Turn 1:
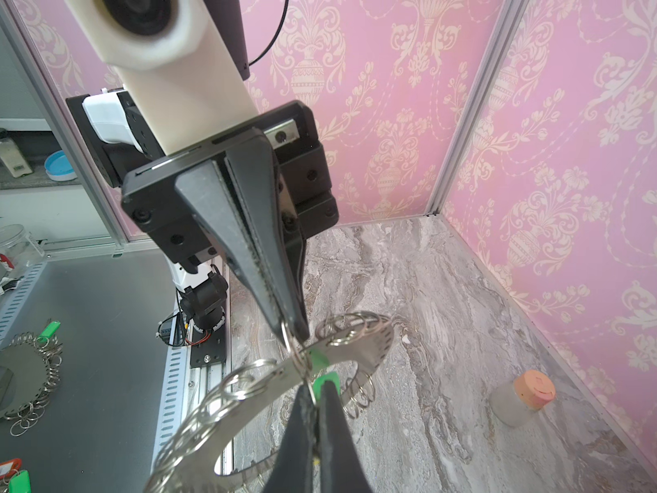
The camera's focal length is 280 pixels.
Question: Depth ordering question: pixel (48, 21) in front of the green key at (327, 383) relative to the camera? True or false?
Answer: False

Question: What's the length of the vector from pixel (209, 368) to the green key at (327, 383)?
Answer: 22.2 inches

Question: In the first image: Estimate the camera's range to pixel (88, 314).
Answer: 24.1 inches

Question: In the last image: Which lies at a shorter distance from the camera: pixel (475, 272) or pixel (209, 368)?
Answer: Pixel (209, 368)

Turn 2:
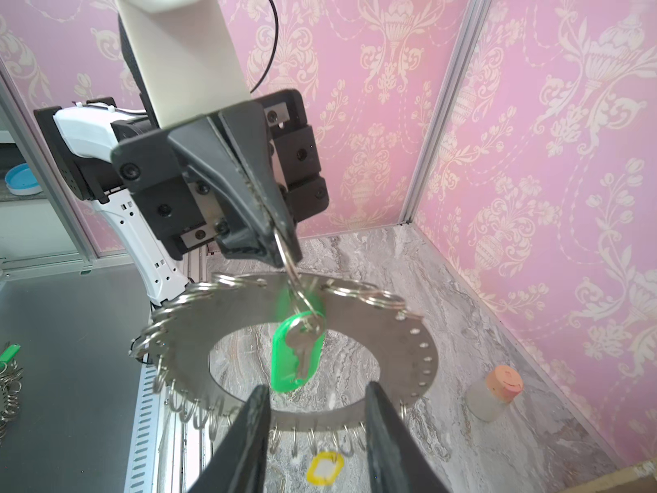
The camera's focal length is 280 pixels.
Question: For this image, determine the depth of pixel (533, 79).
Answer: 24.3 inches

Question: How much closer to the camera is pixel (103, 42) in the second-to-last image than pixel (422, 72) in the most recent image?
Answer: 27.0 inches

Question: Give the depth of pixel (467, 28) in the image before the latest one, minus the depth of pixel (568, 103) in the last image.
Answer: 4.5 inches

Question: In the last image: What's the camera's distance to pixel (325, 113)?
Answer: 29.1 inches

